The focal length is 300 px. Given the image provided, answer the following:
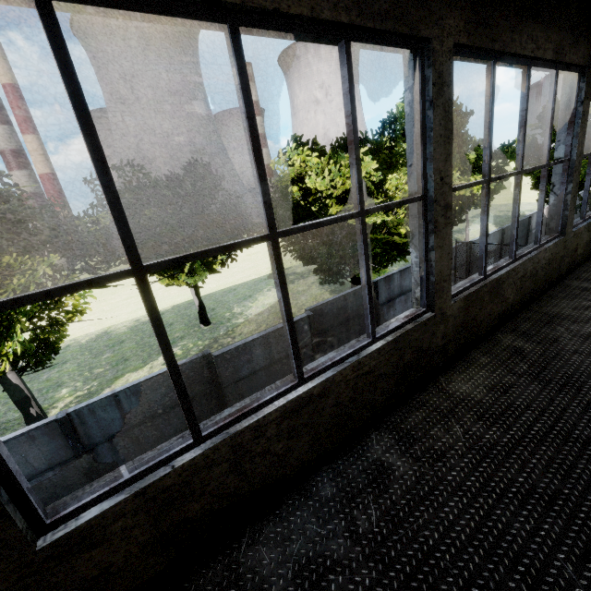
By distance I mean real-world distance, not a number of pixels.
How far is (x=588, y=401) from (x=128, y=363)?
17.4 metres

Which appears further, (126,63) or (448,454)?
(126,63)

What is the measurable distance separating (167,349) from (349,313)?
315 inches

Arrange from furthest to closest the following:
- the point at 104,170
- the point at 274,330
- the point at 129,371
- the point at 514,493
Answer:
the point at 129,371, the point at 274,330, the point at 514,493, the point at 104,170

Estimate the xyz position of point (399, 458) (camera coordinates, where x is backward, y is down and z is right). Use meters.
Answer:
(-2.80, 1.54, 0.98)

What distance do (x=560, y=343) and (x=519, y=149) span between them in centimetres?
271

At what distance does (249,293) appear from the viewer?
2359 centimetres

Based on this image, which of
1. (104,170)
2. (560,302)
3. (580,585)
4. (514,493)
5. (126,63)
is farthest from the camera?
(126,63)

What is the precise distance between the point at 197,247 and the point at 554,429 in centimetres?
1809

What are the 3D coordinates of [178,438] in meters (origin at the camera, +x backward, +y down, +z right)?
(-2.25, 1.09, -0.89)

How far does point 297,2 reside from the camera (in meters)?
1.87

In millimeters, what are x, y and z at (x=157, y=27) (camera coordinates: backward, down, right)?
(-55406, -50298, -25885)

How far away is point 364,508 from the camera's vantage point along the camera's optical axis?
2.43 metres

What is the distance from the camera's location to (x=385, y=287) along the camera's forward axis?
10219 mm

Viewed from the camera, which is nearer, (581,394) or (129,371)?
(581,394)

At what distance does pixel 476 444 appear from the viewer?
2.80 meters

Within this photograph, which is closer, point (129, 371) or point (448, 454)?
point (448, 454)

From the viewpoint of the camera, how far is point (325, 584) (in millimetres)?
2002

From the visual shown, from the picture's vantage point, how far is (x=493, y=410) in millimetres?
3139

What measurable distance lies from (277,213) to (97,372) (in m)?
12.2

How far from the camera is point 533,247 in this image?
16.2 feet

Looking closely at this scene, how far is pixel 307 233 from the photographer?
11383 mm

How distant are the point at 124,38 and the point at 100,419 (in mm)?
74633
